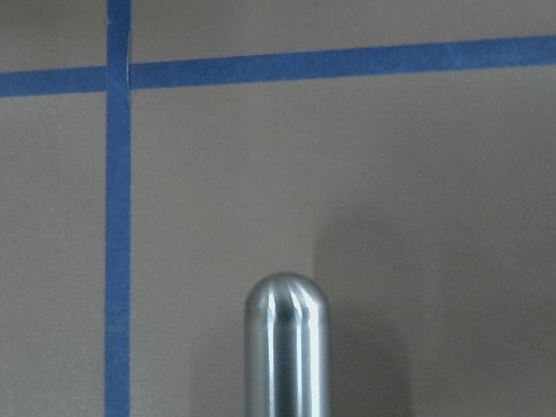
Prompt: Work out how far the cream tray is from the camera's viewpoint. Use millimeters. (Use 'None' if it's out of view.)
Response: None

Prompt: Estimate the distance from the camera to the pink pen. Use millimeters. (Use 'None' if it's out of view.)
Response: None

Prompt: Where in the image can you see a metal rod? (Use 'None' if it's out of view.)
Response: column 286, row 368

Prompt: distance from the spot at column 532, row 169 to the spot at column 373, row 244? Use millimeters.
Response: 56

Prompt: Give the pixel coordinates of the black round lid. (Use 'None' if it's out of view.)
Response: None

